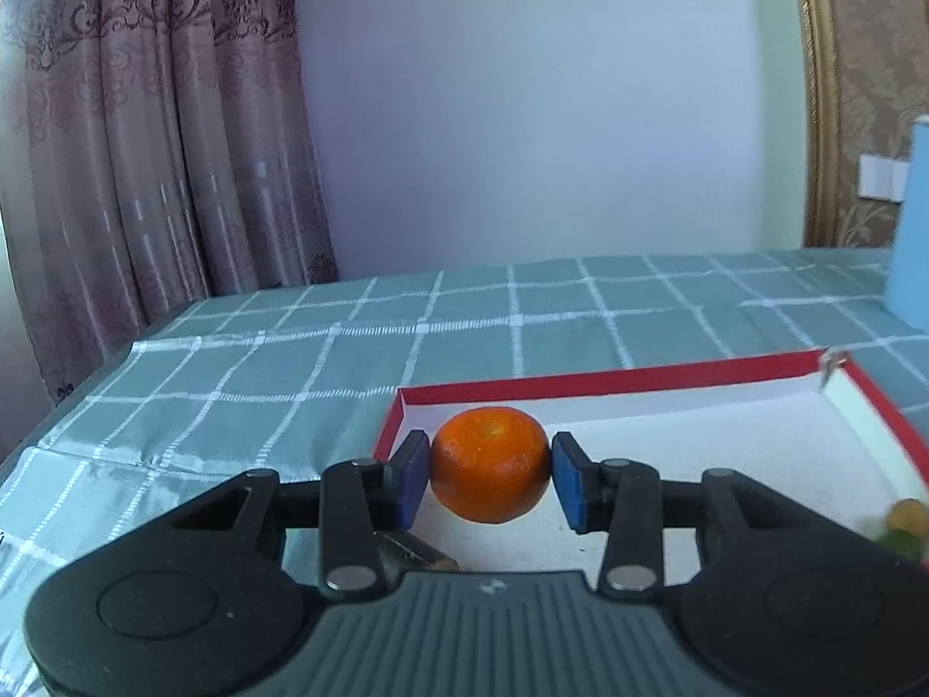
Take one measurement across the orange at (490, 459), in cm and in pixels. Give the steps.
Real size ≈ 3.4 cm
Opposite edges: (490, 406), (490, 523)
Size in the image = 523 - 406 = 117 px
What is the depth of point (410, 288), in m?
0.560
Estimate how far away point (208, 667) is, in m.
0.038
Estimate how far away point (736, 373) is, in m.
0.294
